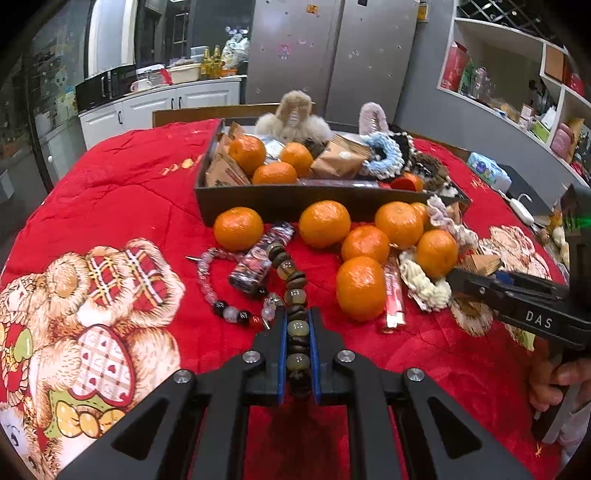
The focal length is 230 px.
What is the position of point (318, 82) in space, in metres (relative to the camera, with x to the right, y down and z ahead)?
(0.118, -0.903, 0.938)

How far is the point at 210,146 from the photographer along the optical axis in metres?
0.22

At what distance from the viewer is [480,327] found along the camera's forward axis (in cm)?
14.4

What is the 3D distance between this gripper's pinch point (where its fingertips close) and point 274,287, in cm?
2.9

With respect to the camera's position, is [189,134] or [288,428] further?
[189,134]

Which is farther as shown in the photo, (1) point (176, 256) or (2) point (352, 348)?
(1) point (176, 256)

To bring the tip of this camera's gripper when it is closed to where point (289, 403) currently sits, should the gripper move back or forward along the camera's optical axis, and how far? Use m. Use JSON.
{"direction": "back", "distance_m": 0.029}

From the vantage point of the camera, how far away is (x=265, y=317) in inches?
5.03

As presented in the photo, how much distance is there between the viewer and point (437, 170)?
0.808 ft

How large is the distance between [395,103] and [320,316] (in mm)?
1472

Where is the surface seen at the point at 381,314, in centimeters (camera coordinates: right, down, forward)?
(5.9, 4.2, 14.5)

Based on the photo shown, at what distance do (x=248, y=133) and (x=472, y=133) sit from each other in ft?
3.41

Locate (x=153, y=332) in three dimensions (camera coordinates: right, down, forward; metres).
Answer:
(-0.089, 0.049, 0.115)

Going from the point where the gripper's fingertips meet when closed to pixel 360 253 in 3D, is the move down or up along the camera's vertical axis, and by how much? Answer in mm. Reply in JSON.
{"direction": "up", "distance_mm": 35}

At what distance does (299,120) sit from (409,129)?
1244 mm

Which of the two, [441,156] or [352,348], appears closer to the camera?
[352,348]

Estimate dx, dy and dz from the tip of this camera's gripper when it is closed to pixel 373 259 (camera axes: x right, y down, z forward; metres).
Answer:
(0.050, -0.031, 0.011)

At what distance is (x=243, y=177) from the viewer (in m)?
0.19

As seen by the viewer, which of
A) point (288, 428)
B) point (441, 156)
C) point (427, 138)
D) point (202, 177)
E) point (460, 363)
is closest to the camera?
point (288, 428)

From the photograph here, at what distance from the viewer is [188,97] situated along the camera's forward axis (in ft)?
3.73

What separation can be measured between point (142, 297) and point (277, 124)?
0.24 metres

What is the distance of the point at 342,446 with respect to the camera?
3.38 inches

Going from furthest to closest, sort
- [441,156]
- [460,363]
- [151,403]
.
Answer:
[441,156] → [460,363] → [151,403]

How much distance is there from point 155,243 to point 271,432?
16.2cm

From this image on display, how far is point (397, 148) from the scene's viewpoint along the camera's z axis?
213 millimetres

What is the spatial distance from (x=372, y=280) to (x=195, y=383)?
10.8 cm

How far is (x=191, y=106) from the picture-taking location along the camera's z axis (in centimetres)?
118.8
